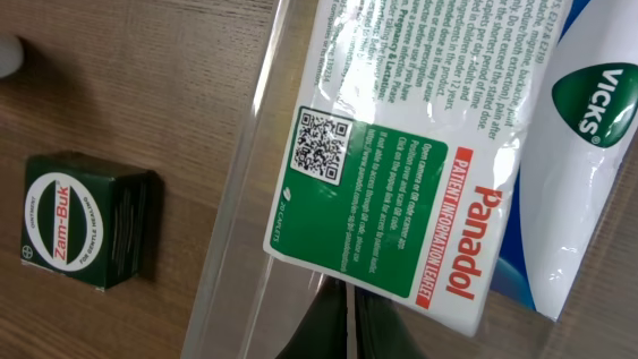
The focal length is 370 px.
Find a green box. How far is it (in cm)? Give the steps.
Location: (86, 193)
Opposite edges: (24, 209), (143, 230)
Apparent span = √((143 − 24)² + (230 − 209)²) = 121 px
True span ≈ 6.7 cm
Depth = focal length × true span / apparent span = 370 × 6.7 / 121 = 20.5 cm
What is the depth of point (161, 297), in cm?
22.1
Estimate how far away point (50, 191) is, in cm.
20.2
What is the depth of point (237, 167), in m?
0.204
